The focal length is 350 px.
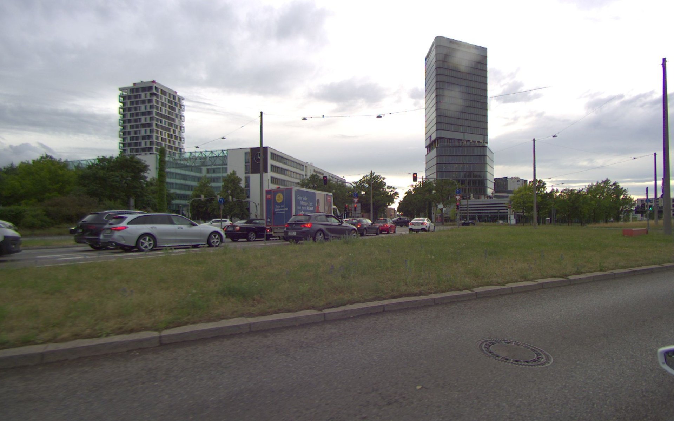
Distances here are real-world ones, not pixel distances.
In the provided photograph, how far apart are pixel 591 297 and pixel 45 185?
78531 mm

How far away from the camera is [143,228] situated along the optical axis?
12812 mm

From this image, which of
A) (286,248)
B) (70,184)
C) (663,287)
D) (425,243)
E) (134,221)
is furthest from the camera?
(70,184)

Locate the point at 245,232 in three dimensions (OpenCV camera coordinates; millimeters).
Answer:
(-5670, 1152, 20936)

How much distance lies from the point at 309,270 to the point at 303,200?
13.5 meters

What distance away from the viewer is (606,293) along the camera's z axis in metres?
6.38

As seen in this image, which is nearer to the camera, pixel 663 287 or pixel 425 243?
pixel 663 287

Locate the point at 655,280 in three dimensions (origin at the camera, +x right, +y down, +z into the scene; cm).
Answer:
(702, 144, 767)

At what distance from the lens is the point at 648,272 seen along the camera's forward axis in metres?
8.59

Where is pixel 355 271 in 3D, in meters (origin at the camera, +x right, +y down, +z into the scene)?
(0.33, 1.13, 6.99)

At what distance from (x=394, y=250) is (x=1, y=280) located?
26.9 ft

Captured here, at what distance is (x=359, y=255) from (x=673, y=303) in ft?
19.3

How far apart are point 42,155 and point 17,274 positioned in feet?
263

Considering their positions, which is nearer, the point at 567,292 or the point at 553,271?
the point at 567,292

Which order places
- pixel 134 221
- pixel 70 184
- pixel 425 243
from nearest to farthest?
pixel 425 243 < pixel 134 221 < pixel 70 184

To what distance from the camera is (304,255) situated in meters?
8.61

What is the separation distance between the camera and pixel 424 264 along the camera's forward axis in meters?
7.97

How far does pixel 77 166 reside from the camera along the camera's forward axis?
6939cm

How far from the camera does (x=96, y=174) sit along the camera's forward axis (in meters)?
55.2

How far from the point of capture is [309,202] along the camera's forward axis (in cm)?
2076

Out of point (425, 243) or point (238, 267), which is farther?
point (425, 243)

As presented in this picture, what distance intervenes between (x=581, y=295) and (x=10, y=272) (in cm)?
996

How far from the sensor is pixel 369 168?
7783 centimetres
